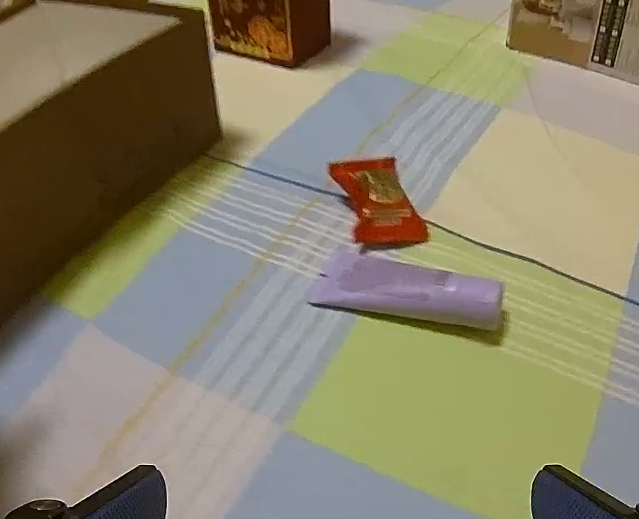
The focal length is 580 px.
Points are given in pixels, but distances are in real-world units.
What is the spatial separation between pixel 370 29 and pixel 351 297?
0.382m

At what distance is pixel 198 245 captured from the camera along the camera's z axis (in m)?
0.384

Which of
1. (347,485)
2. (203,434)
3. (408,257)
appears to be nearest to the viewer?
(347,485)

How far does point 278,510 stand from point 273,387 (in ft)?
0.229

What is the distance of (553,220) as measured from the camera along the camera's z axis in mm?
384

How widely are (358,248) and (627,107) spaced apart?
0.322 metres

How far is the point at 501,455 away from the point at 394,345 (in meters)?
0.086

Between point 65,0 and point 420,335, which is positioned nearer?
point 420,335

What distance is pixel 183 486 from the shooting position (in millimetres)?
266

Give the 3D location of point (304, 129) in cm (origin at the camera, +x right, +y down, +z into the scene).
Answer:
(-1.3, -10.7, 46.9)

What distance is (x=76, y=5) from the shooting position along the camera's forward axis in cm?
46.3

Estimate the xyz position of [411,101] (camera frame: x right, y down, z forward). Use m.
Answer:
(0.079, -0.140, 0.492)

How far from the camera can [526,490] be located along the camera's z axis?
0.832 ft

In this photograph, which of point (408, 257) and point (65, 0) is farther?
point (65, 0)

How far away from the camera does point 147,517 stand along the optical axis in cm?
11.2

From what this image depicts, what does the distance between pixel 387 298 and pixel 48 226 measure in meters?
0.222

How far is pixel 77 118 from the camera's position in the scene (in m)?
0.338

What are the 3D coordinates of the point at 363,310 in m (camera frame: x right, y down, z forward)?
(0.025, 0.030, 0.337)

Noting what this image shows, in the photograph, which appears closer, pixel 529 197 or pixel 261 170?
pixel 529 197

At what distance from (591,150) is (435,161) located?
0.451ft

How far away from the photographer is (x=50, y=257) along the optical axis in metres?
0.363

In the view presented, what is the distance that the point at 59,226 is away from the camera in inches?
14.17

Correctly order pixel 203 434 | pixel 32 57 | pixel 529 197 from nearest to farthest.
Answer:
pixel 203 434 < pixel 529 197 < pixel 32 57
